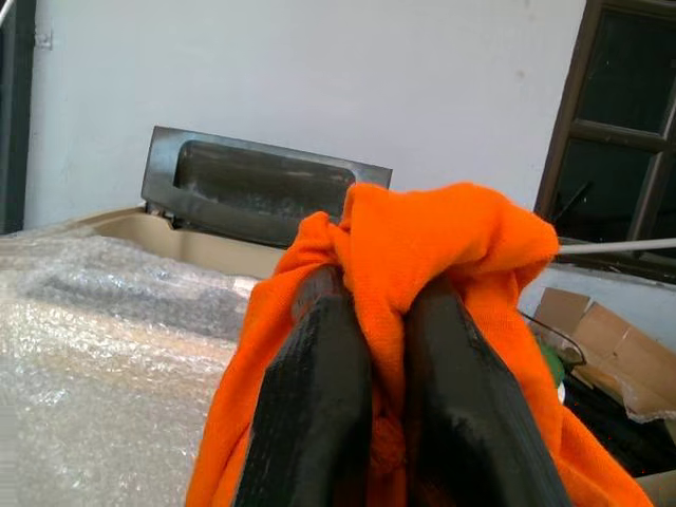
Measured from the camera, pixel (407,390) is 6 cm away.
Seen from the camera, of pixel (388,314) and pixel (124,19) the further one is pixel (124,19).
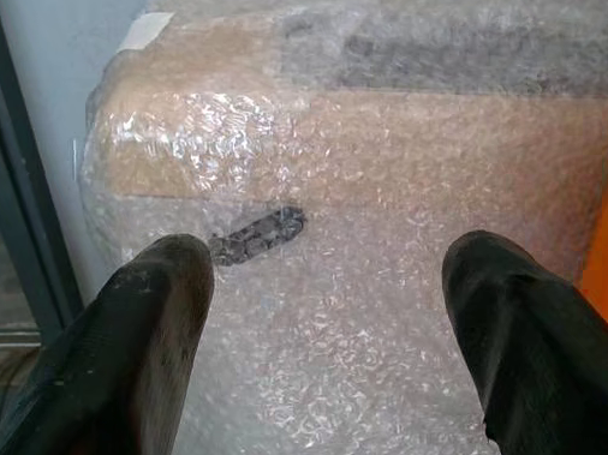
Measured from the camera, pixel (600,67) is 26 cm away.
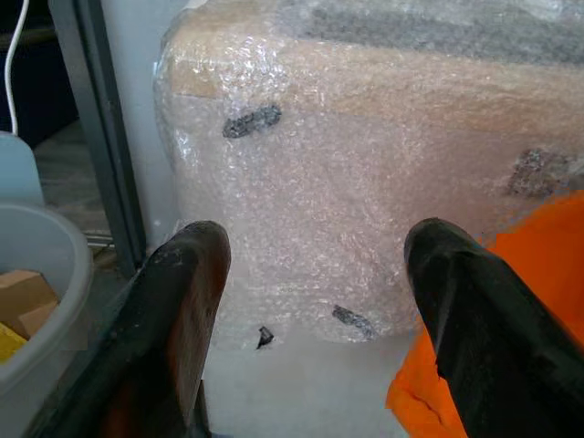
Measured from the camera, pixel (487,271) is 7 cm away.
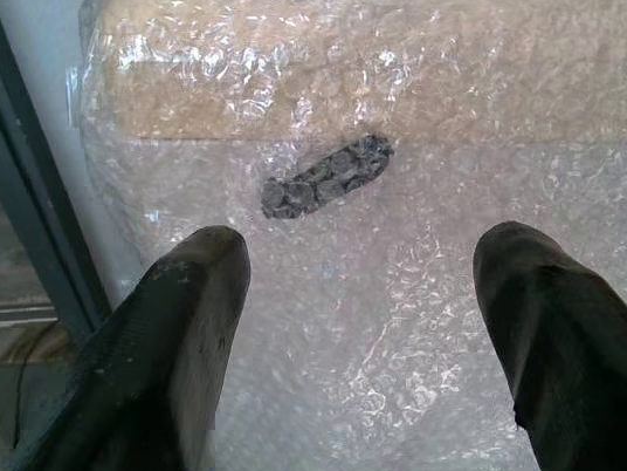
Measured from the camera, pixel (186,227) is 18 cm away.
